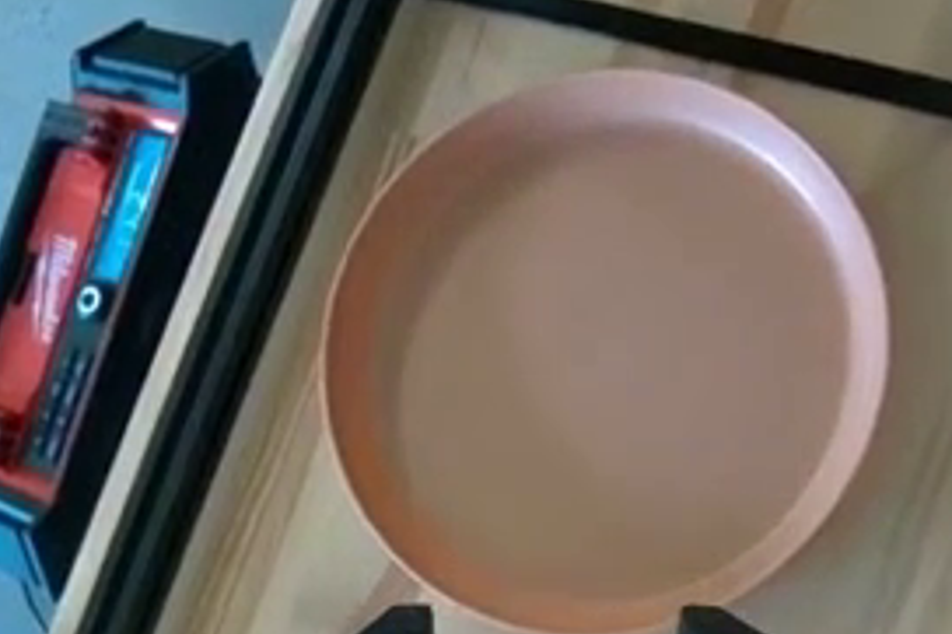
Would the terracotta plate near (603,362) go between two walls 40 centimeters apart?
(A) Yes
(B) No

A

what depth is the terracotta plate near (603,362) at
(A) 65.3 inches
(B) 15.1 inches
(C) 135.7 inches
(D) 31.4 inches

B

